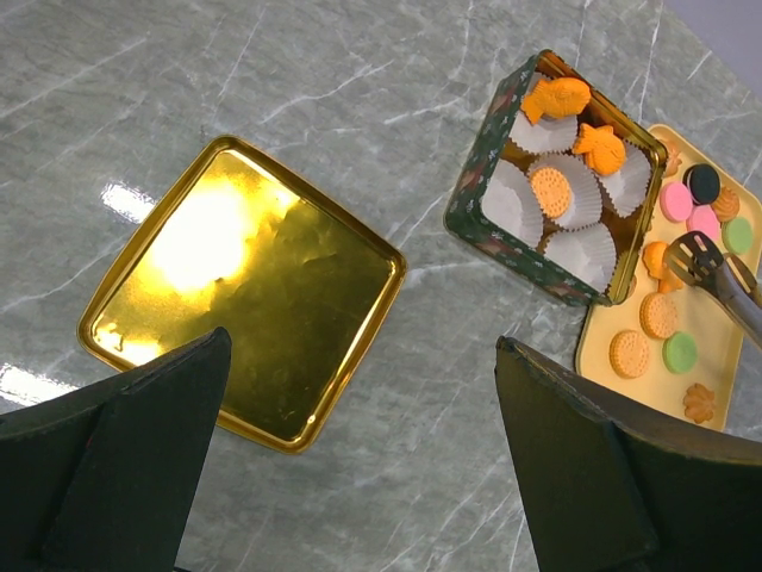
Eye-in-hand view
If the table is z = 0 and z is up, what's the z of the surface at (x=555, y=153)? It's 2.5cm up.
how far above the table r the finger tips The drop is 20.9cm.
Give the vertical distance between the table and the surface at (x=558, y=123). It's 2.1cm up.
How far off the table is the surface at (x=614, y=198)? Its height is 2.6cm.
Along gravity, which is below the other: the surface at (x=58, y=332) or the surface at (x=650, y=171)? The surface at (x=58, y=332) is lower.
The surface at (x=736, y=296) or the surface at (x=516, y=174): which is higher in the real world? It's the surface at (x=736, y=296).
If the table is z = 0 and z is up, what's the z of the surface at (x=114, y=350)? It's 0.0cm up.
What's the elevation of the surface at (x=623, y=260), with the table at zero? Its height is 3.7cm.
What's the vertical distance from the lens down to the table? The camera is at 35.1cm.
